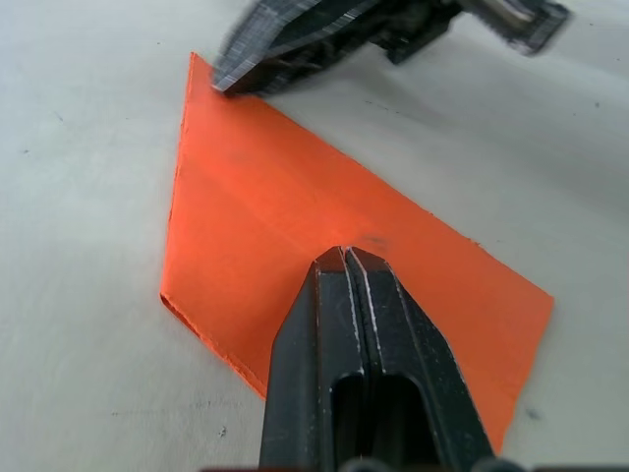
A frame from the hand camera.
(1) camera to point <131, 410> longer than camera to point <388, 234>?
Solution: No.
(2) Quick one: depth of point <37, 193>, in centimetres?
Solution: 10.5 cm.
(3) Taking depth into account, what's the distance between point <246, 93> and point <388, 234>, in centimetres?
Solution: 6.7 cm.
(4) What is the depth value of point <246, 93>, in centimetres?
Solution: 13.0 cm.
